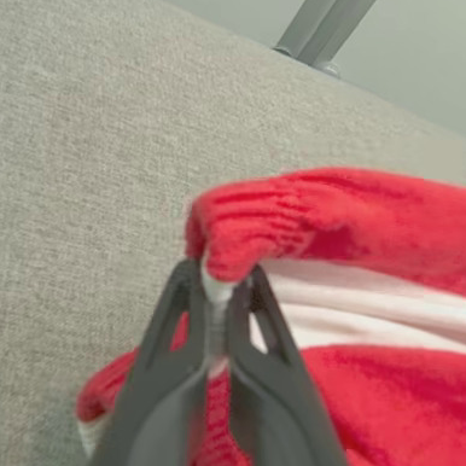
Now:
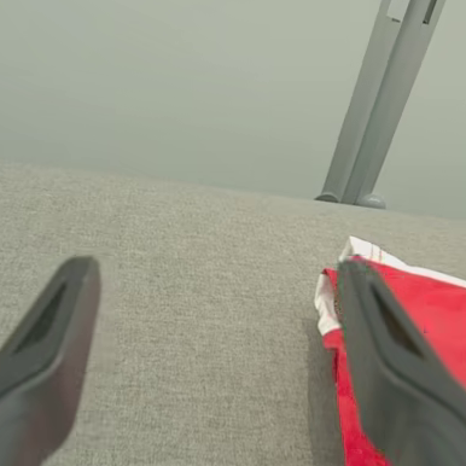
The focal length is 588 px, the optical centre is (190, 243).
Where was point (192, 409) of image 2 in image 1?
[85, 365]
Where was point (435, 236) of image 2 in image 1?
[422, 139]
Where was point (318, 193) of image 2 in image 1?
[272, 44]
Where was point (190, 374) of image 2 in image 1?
[91, 300]
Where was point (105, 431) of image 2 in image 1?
out of view
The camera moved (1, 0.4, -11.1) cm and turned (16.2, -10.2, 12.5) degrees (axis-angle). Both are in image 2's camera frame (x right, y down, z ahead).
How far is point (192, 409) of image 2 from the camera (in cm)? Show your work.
In image 1: (85, 365)
Lens distortion: small
With the camera's turn undone = (85, 365) rotated by (-16.2, 10.2, -12.5) degrees = (236, 562)
Parallax in y = 562 - 409 = 153 px
Pixels from centre = 562 - 243 = 319 px
Depth = (focal length · move down - pixels from centre · move ahead) / parallax = (588 · 0.4 - 319 · (-11.1)) / 153 = (235.2 - (-3540.9)) / 153 = 3776.1 / 153 = 24.7 cm
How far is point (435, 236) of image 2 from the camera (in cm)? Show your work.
In image 1: (422, 139)
Lens distortion: small
With the camera's turn undone = (422, 139) rotated by (-16.2, 10.2, -12.5) degrees = (534, 241)
Parallax in x = 534 - 435 = 99 px
Pixels from centre = 534 - 190 = 344 px
Depth = (focal length · move right - pixels from centre · move ahead) / parallax = (588 · 1 - 344 · (-11.1)) / 99 = (588 - (-3818.4)) / 99 = 4406.4 / 99 = 44.5 cm
